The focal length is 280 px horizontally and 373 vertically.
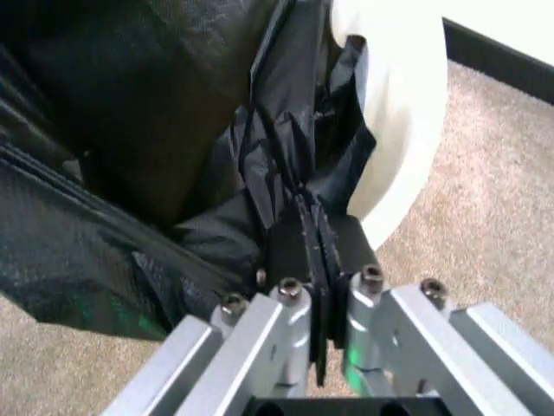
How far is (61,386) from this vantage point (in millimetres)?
299

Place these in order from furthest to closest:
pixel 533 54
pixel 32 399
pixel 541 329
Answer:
pixel 533 54 → pixel 541 329 → pixel 32 399

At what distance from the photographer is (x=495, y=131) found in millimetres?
512

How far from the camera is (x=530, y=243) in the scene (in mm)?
458

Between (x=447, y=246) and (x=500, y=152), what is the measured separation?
198 millimetres

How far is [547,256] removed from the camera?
45.6 centimetres

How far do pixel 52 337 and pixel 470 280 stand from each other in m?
0.560

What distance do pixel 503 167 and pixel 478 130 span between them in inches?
2.55

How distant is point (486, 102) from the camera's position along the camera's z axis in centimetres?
52.7

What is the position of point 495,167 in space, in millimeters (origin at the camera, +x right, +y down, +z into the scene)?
(394, -56, 490)

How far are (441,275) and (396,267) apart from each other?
3.06 inches

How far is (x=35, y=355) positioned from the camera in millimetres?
304

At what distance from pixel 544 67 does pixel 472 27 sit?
0.492ft

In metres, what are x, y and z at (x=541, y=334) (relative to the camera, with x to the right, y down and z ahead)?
(0.401, 0.139, 0.413)

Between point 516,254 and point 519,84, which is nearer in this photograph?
point 516,254

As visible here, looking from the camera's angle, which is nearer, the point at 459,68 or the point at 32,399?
the point at 32,399

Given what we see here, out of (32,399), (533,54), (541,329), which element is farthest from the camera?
(533,54)

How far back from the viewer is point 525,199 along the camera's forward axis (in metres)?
0.482

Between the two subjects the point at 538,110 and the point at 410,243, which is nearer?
the point at 410,243

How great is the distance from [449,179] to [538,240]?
16.7cm

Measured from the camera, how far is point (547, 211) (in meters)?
0.483

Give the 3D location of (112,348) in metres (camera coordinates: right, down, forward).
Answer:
(-0.183, 0.119, 0.317)

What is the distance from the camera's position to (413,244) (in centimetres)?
41.8
